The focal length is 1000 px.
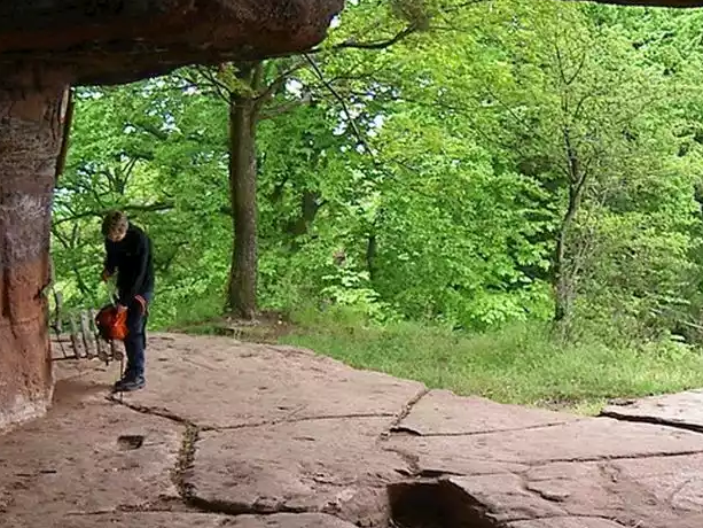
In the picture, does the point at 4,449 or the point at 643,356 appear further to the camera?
the point at 643,356

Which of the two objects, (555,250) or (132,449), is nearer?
(132,449)

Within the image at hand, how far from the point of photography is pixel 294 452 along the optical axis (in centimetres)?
765

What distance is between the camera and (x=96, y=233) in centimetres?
1927

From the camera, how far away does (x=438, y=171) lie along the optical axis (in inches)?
608

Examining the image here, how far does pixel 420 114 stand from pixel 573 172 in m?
2.86

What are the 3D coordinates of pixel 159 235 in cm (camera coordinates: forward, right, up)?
(1856, -354, 53)

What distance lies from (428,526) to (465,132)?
10.0 metres

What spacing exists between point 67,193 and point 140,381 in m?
9.39

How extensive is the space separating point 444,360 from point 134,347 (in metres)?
4.74

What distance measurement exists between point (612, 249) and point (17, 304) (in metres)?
8.74

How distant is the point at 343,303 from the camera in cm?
1722

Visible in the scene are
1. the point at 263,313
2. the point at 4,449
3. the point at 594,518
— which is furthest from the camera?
the point at 263,313

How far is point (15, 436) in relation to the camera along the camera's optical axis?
7.91m

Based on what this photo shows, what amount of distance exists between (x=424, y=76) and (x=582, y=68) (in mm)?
2311

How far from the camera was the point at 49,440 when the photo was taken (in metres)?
7.83

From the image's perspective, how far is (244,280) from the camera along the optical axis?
14.8m

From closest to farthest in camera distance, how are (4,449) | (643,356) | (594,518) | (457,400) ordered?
(594,518) < (4,449) < (457,400) < (643,356)

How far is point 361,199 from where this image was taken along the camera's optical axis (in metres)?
18.3

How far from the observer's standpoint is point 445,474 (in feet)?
23.5

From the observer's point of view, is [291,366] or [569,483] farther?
[291,366]

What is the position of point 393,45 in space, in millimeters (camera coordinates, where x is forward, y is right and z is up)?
(14170, 609, 3128)

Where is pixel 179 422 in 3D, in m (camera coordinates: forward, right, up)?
(8.50, -1.44, -1.33)
